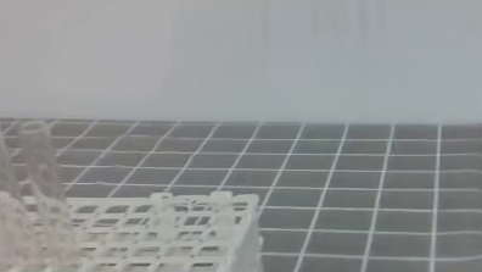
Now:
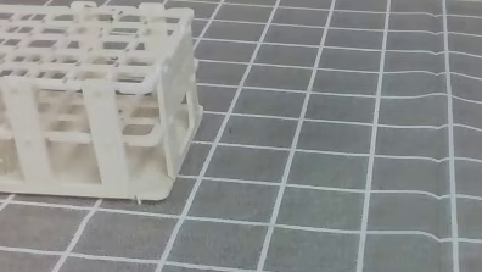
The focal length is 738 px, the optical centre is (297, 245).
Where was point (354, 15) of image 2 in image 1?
[406, 175]
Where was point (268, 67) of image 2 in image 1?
[327, 233]
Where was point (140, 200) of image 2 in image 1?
out of view
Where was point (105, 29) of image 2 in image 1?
[180, 219]
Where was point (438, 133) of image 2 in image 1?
out of view
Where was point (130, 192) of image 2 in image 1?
out of view
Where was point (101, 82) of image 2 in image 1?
out of view
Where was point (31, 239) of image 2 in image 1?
out of view
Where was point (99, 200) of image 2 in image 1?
out of view
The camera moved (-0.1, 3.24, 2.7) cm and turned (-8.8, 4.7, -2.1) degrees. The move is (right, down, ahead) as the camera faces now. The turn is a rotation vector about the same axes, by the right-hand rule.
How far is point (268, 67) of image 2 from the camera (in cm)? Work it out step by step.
Match in image 1: (327, 233)
Lens distortion: small
Without the rotation = (327, 233) rotated by (8.8, -4.7, 2.1) degrees = (269, 118)
Disparity in y = 118 − 67 = 51 px
Pixels from centre = 118 − 245 = -127 px
Depth = (focal length × move down − pixels from centre × move ahead) / disparity = (738 × 3.24 − (-127) × 2.7) / 51 = (2391.12 − (-342.9)) / 51 = 2734.02 / 51 = 53.6 cm
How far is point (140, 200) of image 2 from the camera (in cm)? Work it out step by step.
Match in image 1: out of view, so can't triangulate
Estimated depth ≈ 40.1 cm
